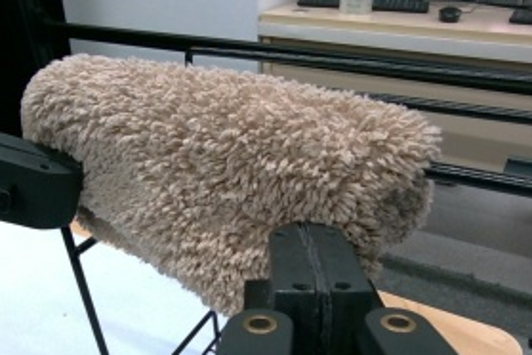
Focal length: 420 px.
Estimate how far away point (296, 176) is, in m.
0.11
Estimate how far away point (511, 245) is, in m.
1.53
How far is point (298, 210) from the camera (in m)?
0.11
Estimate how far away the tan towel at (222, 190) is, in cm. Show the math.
True size ≈ 11.0 cm
Edge pixels: (84, 166), (419, 224)
Size in the image = √((419 - 84)² + (224 - 166)²) = 340 px
Depth = focal length · true size / size in the image = 420 · 11.0 / 340 = 13.6 cm
